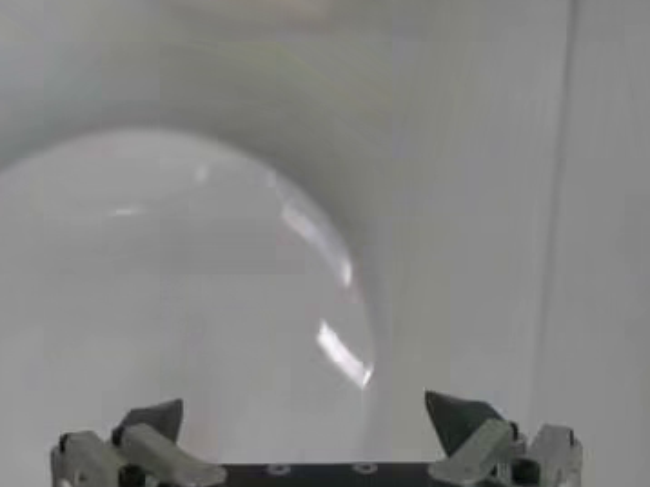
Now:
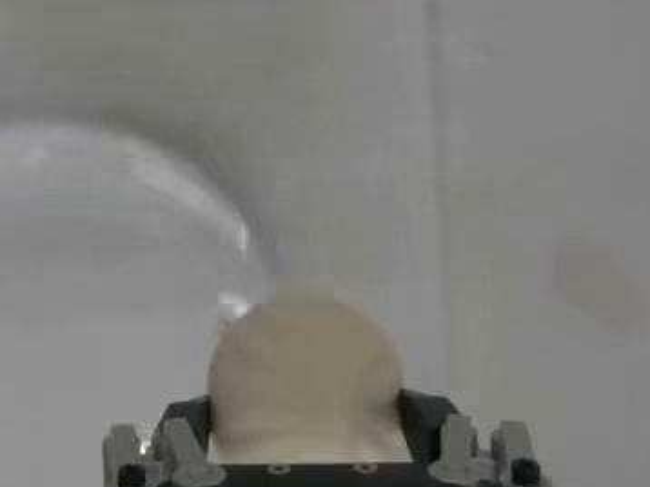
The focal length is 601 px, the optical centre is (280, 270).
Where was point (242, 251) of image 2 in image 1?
[345, 288]
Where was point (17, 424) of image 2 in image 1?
[100, 432]
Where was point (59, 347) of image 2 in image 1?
[153, 362]
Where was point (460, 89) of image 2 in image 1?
[587, 159]
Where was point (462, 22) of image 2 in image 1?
[599, 91]
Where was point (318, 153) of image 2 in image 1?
[434, 203]
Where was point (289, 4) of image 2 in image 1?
[429, 50]
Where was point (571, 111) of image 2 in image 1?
out of view
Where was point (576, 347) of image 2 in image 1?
out of view
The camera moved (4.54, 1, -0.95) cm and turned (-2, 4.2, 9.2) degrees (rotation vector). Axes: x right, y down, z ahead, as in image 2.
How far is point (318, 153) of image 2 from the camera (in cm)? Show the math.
Match in image 1: (434, 203)
Lens distortion: small
Without the rotation = (434, 203) rotated by (2, -4.2, -9.2) degrees = (375, 163)
Shift in x = 375 - 318 = 57 px
Pixels from centre = 375 - 280 = 95 px
Depth = (focal length · move right - pixels from centre · move ahead) / shift = (601 · 4.54 - 95 · (-0.95)) / 57 = (2728.54 - (-90.25)) / 57 = 2818.79 / 57 = 49.5 cm
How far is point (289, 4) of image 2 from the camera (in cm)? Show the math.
Match in image 1: (429, 50)
Lens distortion: small
Without the rotation = (429, 50) rotated by (2, -4.2, -9.2) degrees = (346, 11)
Shift in x = 346 - 289 = 57 px
Pixels from centre = 346 - 280 = 66 px
Depth = (focal length · move right - pixels from centre · move ahead) / shift = (601 · 4.54 - 66 · (-0.95)) / 57 = (2728.54 - (-62.7)) / 57 = 2791.24 / 57 = 49.0 cm
